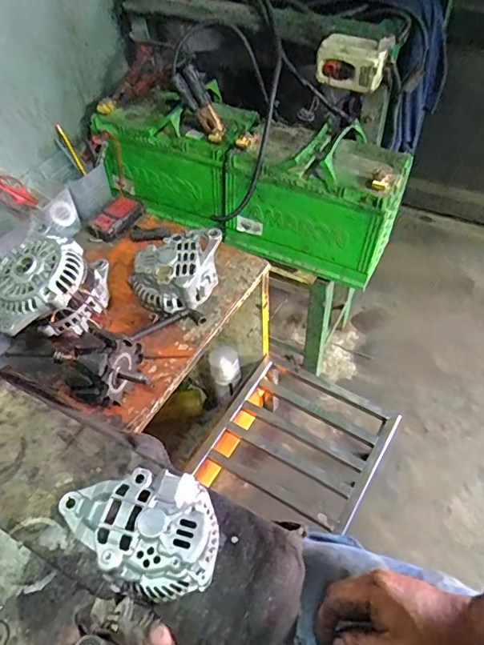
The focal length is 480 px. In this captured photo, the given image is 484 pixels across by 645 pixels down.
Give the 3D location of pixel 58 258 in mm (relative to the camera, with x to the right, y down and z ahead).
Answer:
(-262, -91, 694)

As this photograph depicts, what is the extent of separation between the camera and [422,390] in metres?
1.23

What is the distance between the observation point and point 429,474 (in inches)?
43.22

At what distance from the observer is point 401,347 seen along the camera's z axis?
51.43 inches

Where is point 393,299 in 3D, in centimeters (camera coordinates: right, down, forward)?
(44.8, -6.8, 143.6)

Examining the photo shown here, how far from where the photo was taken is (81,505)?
496 mm

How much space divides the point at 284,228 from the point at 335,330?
0.51 m

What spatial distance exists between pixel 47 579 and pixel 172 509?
156 millimetres

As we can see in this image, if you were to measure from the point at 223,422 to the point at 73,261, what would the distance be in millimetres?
471

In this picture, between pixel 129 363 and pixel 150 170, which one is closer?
pixel 129 363

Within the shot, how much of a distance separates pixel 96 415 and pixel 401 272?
1.09 metres

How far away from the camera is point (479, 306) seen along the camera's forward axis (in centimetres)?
139.6

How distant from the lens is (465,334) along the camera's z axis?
1.32 metres

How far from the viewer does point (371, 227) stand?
2.696 ft

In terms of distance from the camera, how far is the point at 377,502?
1.09 metres

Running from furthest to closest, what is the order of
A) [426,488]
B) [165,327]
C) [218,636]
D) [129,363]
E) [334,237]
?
1. [426,488]
2. [334,237]
3. [165,327]
4. [129,363]
5. [218,636]

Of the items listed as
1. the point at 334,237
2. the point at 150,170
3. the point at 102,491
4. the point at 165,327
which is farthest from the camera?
the point at 150,170

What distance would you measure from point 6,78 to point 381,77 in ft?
2.06

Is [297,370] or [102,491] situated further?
[297,370]

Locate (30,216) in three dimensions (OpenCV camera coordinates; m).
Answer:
(-0.373, -0.187, 0.854)

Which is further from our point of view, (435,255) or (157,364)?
(435,255)

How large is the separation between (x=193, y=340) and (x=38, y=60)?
1.926 ft

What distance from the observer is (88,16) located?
0.93 m
